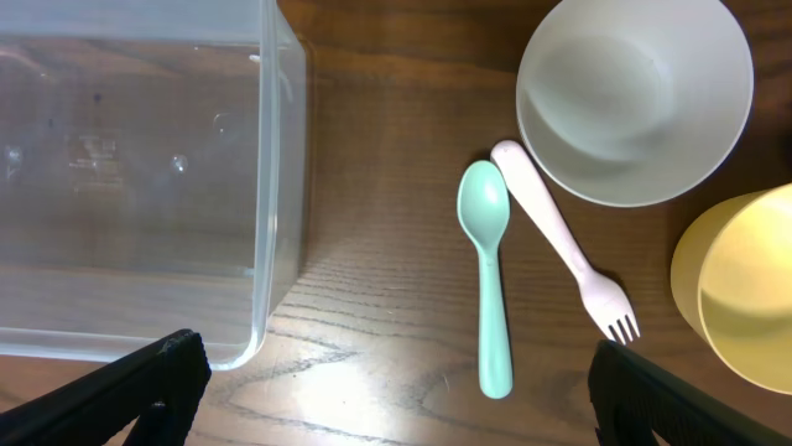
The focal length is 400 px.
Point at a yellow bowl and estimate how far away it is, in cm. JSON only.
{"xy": [733, 254], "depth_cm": 25.6}
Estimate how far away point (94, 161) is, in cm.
27.7
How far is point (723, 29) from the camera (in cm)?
20.6
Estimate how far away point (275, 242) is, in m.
0.276
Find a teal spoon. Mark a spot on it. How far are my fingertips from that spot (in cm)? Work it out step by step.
Where the fingertips would meet: at (391, 369), depth ≈ 9.5 cm
Teal spoon: at (483, 200), depth ≈ 26.0 cm
Ahead = object depth - fingertip depth = 26.0 - 9.5 = 16.5 cm
Right of the fingertips ≈ 5.9 cm
Down from the fingertips ≈ -4.9 cm
Total distance = sqrt(ahead^2 + right^2 + down^2) = sqrt(16.5^2 + 5.9^2 + (-4.9)^2) = 18.2 cm
